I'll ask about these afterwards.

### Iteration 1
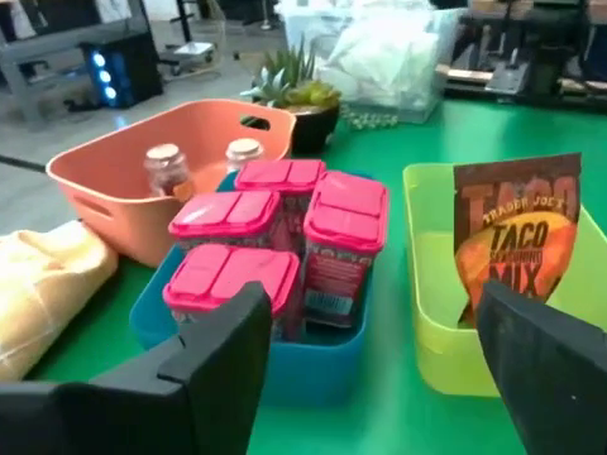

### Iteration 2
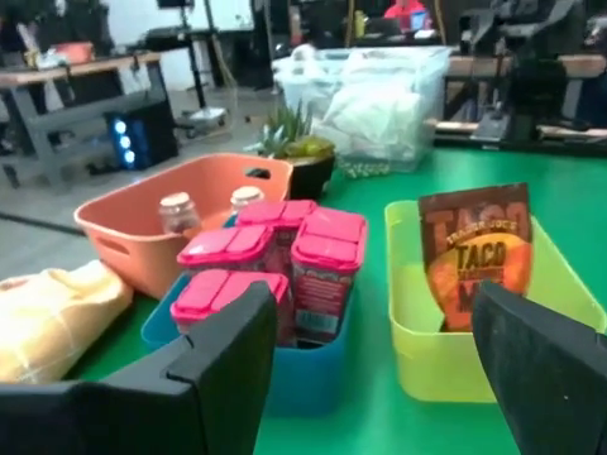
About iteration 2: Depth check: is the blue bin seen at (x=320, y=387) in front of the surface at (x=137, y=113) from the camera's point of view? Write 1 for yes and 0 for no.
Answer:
1
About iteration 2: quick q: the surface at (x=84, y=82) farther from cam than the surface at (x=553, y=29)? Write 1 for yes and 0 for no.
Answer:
1
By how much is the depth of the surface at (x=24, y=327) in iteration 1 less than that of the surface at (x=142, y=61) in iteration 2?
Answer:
3519 millimeters
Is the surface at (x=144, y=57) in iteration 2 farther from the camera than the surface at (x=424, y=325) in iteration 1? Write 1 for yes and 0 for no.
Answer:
1
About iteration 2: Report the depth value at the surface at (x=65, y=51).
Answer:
roughly 3284 millimeters
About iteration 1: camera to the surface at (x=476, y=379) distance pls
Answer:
roughly 227 millimeters
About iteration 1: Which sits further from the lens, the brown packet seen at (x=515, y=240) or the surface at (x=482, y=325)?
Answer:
the brown packet seen at (x=515, y=240)
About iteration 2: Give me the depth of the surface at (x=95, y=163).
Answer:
roughly 4001 millimeters
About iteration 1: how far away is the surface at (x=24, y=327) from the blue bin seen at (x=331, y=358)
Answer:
roughly 204 millimeters
